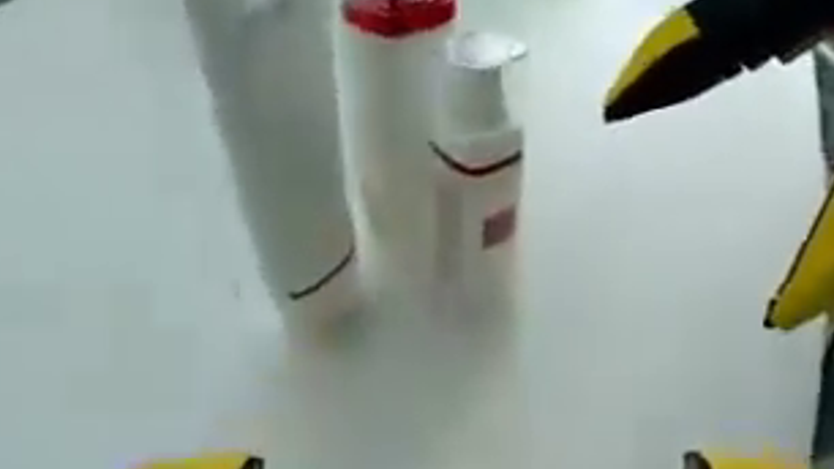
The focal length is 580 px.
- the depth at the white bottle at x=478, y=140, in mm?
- 197 millimetres
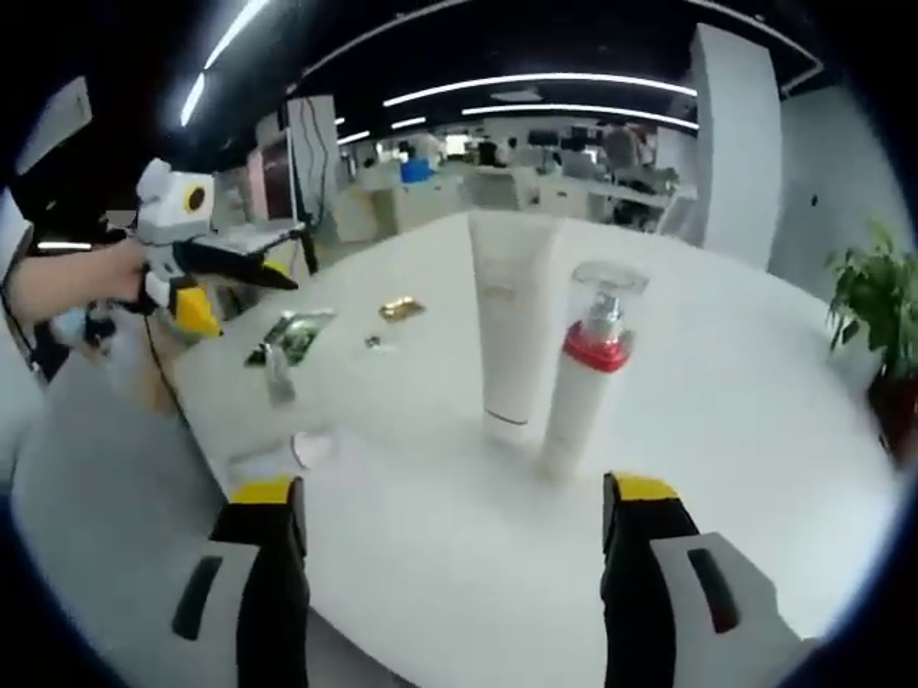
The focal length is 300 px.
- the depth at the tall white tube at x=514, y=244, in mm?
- 169 millimetres
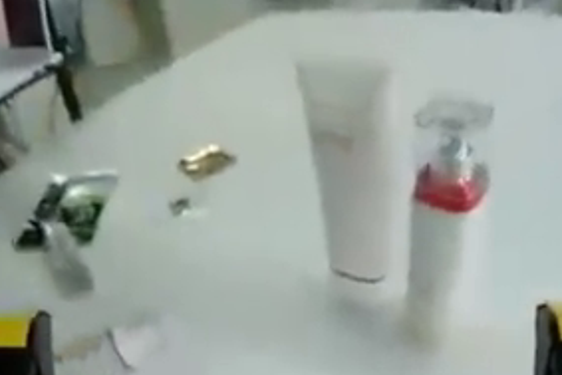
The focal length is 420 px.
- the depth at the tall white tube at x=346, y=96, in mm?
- 234 millimetres
